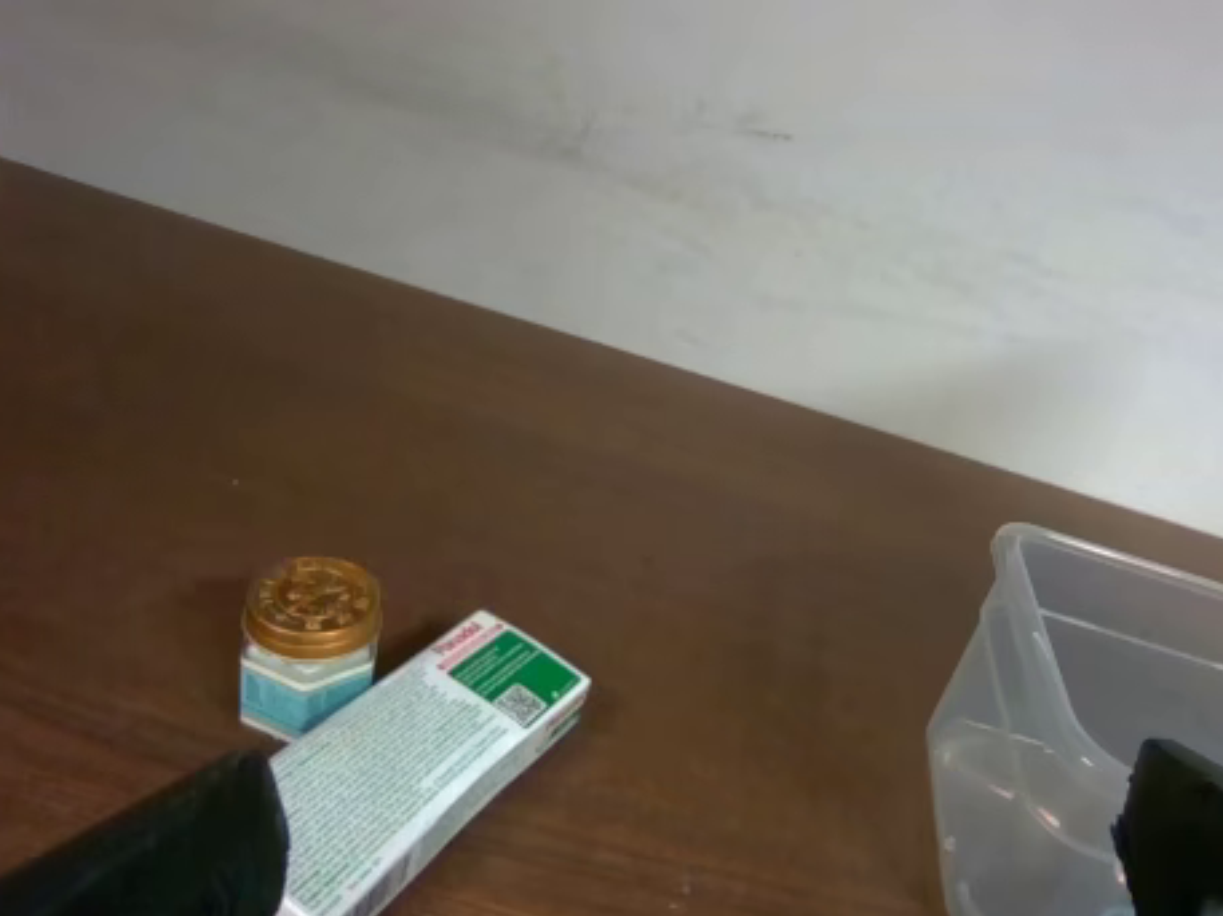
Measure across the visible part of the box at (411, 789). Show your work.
Actual size ≈ 5.0 cm
Edge pixels: (338, 715), (454, 834)
Size in the image = √((454 - 338)² + (834 - 715)²) = 166 px
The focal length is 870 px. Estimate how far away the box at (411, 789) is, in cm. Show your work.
Depth = focal length × actual size / size in the image = 870 × 5.0 / 166 = 26.2 cm
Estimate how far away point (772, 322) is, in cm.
61.9
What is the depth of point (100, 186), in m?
0.625
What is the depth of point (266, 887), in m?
0.092
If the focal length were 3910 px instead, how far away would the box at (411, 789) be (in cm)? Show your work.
Depth = focal length × actual size / size in the image = 3910 × 5.0 / 166 = 117.8 cm
